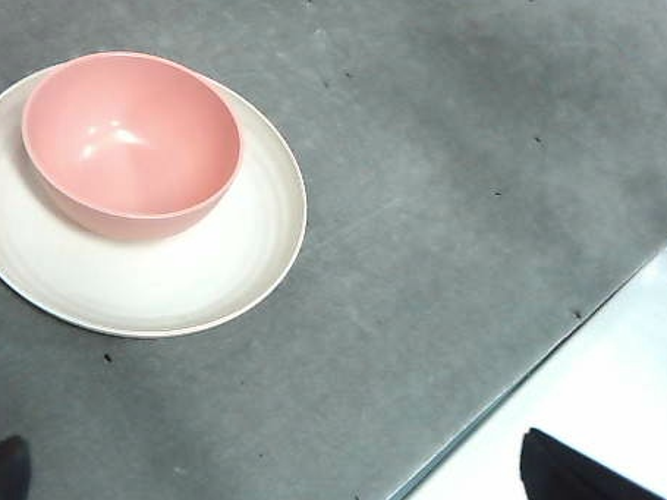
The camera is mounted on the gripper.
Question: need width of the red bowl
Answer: 4.7 inches

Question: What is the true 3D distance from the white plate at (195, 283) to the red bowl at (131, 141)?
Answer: 4.2 inches

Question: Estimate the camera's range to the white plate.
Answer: 15.6 inches

